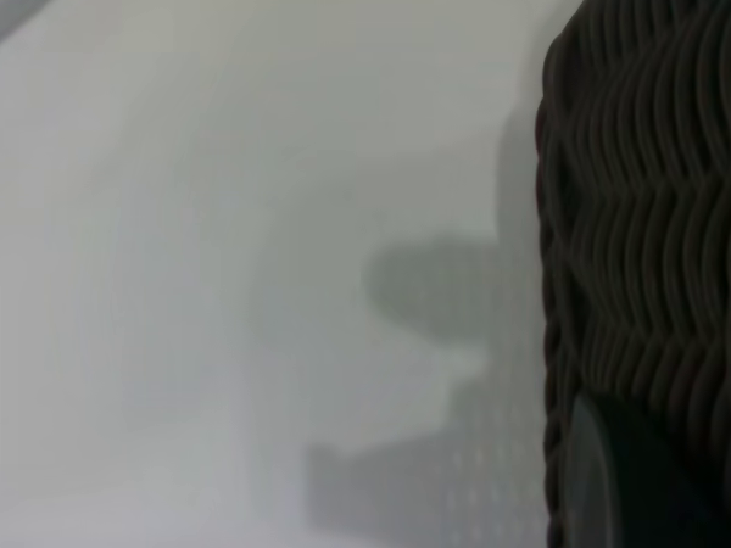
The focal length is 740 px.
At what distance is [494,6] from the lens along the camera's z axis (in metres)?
0.254

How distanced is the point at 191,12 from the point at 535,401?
0.608 feet

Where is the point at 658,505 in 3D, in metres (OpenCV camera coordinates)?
(0.036, 0.029, 0.093)

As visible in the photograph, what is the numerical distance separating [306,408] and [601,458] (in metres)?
0.163

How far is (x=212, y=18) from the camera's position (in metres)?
0.276

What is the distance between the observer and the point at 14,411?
11.08 inches

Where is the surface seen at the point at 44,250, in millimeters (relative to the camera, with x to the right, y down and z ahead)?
(-121, -9, 284)

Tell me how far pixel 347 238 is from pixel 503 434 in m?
0.084

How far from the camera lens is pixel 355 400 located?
0.255 metres

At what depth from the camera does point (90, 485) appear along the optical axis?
10.73 inches

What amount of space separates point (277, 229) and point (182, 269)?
0.126ft

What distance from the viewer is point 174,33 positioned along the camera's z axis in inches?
10.97

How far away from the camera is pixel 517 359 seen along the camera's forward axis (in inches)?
9.51

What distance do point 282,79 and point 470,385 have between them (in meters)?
0.127

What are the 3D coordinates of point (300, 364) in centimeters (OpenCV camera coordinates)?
(-2.3, 3.2, 25.9)

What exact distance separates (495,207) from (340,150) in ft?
0.190

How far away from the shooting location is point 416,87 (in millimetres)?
258

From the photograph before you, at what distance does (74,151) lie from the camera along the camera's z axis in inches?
11.18
